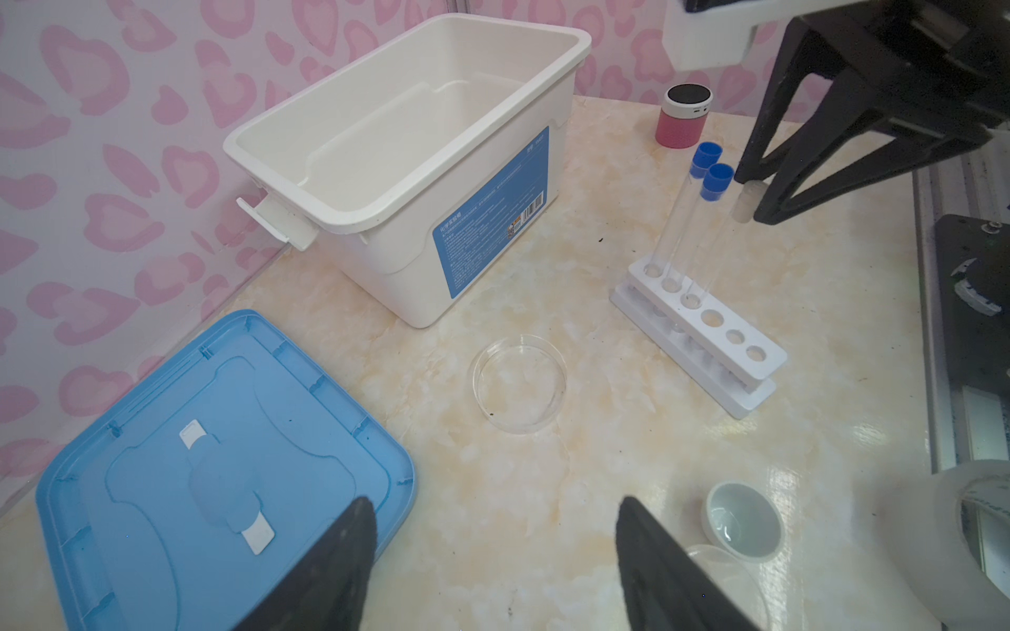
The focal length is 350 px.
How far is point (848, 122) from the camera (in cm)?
14.8
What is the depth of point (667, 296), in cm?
32.1
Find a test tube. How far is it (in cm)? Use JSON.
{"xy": [706, 154], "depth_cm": 23.8}
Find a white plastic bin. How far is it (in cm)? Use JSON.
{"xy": [412, 217], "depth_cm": 28.7}
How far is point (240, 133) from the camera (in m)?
0.348
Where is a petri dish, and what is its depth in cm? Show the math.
Pixel: (521, 375)
Edge pixels: (519, 334), (519, 433)
Apparent size = 433 - 334 = 99 px
True size ≈ 9.7 cm
Depth = focal length × true size / apparent size = 350 × 9.7 / 99 = 34.3 cm
